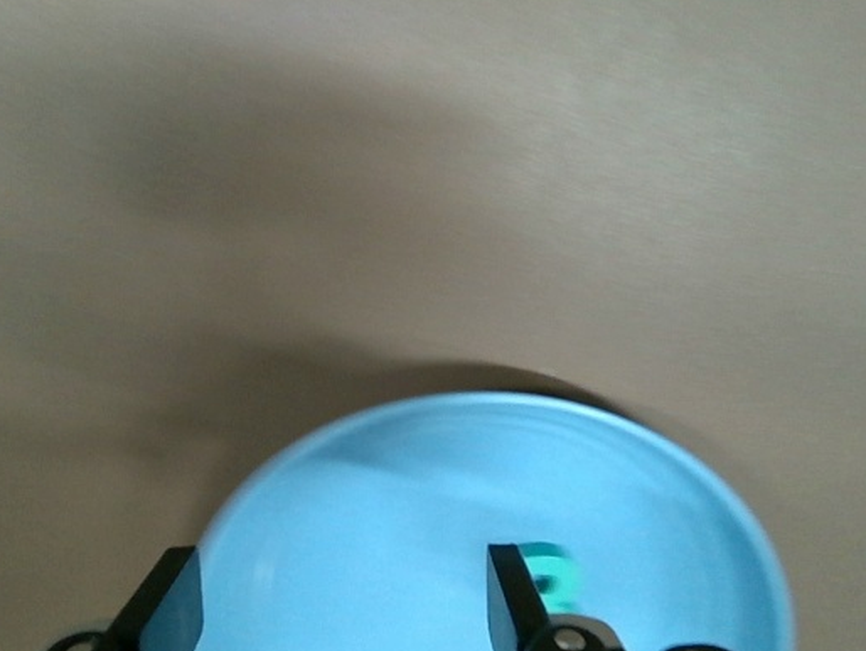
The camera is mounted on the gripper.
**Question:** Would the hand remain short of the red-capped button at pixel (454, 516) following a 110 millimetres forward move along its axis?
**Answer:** This photo doesn't show any red-capped button.

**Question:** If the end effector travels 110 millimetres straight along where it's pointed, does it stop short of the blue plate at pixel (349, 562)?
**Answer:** No

